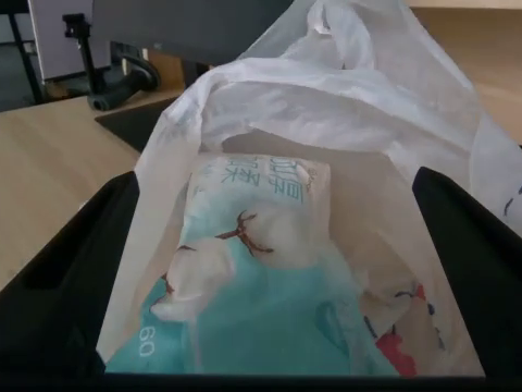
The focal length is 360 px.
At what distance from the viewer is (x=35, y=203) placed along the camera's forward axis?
32.5 cm

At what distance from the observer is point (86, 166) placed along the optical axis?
391 mm

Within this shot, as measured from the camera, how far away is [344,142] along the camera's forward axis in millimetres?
212

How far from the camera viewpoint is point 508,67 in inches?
14.55

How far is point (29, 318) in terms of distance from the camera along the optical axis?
64 millimetres

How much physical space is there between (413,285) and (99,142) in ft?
1.327

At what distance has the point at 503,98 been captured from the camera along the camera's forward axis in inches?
15.22

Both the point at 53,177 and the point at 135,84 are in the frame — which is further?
the point at 135,84

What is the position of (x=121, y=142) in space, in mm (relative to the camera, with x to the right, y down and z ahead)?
(-180, -67, 449)

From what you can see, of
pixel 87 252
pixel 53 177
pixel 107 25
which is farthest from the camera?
pixel 107 25

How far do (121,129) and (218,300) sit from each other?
39.2 cm

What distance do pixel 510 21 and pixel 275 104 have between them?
29.3 centimetres

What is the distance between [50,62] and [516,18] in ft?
2.990

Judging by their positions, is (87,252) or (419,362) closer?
(87,252)

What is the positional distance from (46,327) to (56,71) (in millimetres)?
976

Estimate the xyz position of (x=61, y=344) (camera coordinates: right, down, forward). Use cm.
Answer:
(-4.0, 2.9, 6.9)

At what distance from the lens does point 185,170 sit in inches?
8.24

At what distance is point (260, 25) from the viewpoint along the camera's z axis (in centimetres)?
26.4

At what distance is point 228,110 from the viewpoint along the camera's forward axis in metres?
0.220

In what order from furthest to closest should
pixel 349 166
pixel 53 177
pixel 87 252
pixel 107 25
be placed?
1. pixel 107 25
2. pixel 53 177
3. pixel 349 166
4. pixel 87 252

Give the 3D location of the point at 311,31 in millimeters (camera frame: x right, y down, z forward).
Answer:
(29, -95, 206)

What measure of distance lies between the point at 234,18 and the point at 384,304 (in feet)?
0.780

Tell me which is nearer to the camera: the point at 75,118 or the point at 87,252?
the point at 87,252
